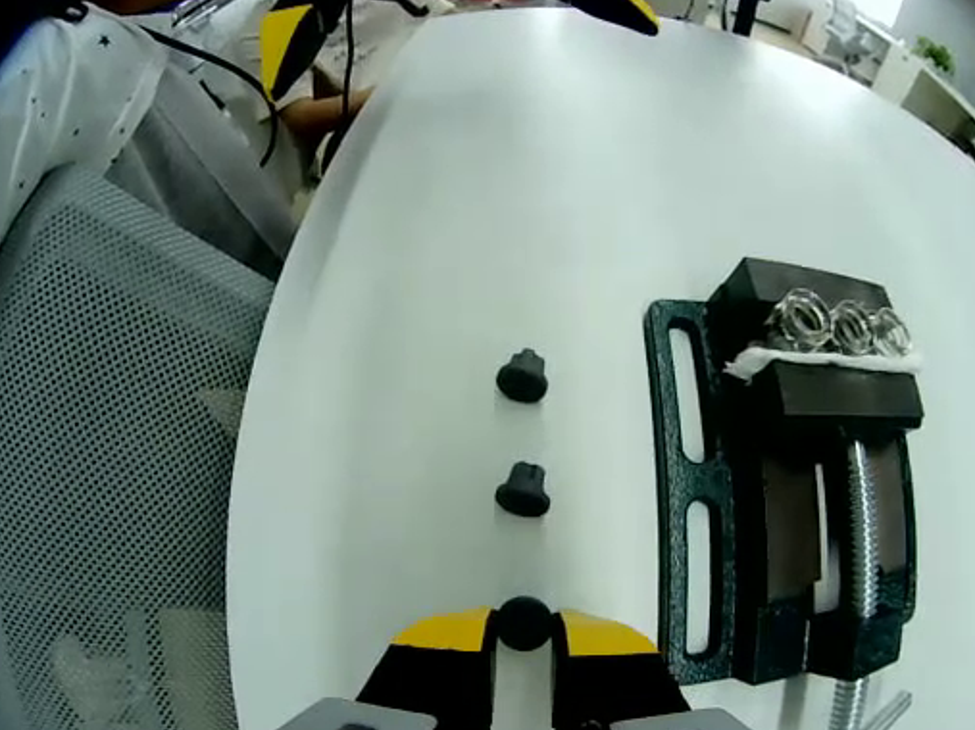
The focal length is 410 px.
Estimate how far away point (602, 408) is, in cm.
15.3
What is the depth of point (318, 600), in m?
0.136
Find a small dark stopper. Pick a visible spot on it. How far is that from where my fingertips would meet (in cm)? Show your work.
Where the fingertips would meet: pixel (525, 600), depth ≈ 12.5 cm
Small dark stopper: pixel (522, 379), depth ≈ 14.7 cm
Forward = object depth − fingertip depth = 14.7 − 12.5 = 2.2 cm
Right of the fingertips ≈ -0.1 cm
Down from the fingertips ≈ -7.4 cm
Straight-line distance = √(forward² + right² + down²) = √(2.2² + (-0.1)² + (-7.4)²) = 7.7 cm
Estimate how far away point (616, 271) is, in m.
0.173
